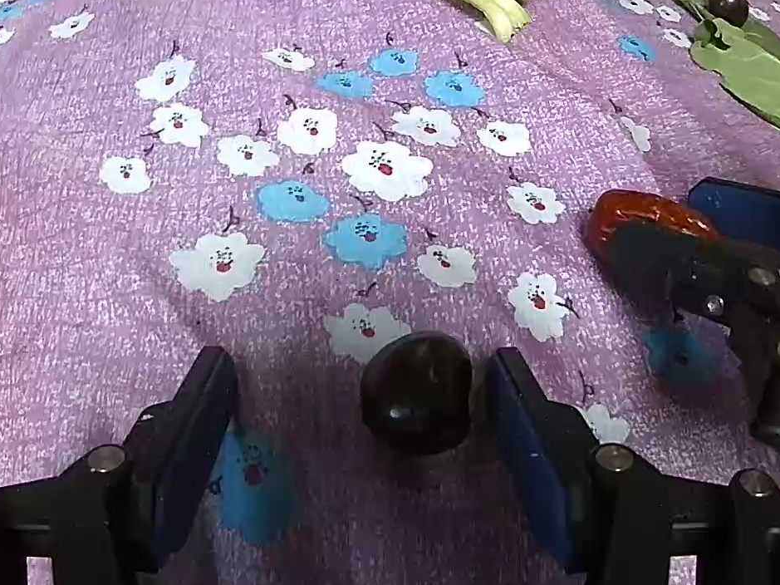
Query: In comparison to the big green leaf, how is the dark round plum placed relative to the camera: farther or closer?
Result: Closer.
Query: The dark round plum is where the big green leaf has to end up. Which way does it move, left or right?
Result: Left.
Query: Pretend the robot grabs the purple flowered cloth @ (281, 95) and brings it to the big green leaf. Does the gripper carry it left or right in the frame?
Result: Right.
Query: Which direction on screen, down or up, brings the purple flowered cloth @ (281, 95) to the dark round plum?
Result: Down.
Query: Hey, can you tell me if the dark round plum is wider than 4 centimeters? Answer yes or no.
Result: No.
